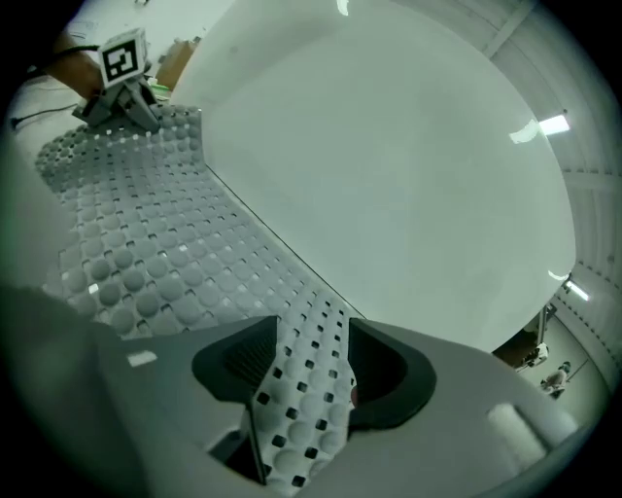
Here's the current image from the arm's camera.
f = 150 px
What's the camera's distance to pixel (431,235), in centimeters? about 19.3 cm
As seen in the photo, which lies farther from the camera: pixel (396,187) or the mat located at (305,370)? pixel (396,187)
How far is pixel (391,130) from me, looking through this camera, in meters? about 0.164 m
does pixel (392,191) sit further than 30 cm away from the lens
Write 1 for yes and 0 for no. 0
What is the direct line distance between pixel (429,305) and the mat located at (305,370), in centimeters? about 24.8 cm
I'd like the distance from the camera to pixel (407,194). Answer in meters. about 0.188 m
